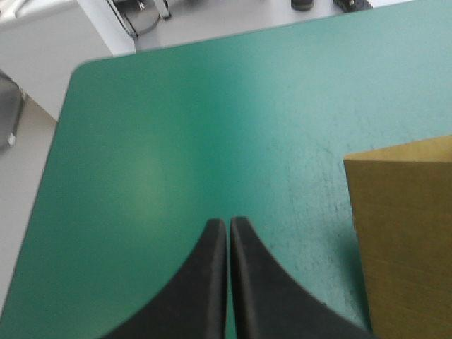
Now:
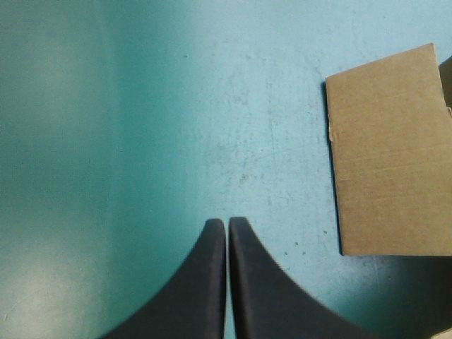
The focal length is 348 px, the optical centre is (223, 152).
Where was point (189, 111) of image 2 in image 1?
[224, 197]
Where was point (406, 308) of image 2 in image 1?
out of view
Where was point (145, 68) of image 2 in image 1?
[190, 169]
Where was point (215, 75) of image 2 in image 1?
[243, 167]
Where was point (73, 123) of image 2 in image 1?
[140, 217]
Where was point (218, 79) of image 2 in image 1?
[245, 169]
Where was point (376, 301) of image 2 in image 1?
out of view
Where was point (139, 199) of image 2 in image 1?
hidden
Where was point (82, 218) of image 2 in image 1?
[146, 291]
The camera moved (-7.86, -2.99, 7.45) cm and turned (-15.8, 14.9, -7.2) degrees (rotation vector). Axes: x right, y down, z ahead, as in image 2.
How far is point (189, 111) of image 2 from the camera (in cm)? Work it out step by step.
In image 1: (224, 197)
Lens distortion: small
With the camera's turn undone = (224, 197) rotated by (15.8, -14.9, 7.2) degrees = (131, 94)
Parallax in x = 131 - 189 = -58 px
Pixels from centre = 131 - 223 = -92 px
Depth = (focal length * move right - pixels from centre * move ahead) / parallax = (348 * (-7.86) - (-92) * 7.45) / (-58) = (-2735.28 - (-685.4)) / (-58) = -2049.88 / (-58) = 35.3 cm
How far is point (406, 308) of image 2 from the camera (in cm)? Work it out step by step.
In image 1: out of view, so can't triangulate
Depth by eye: about 32.3 cm
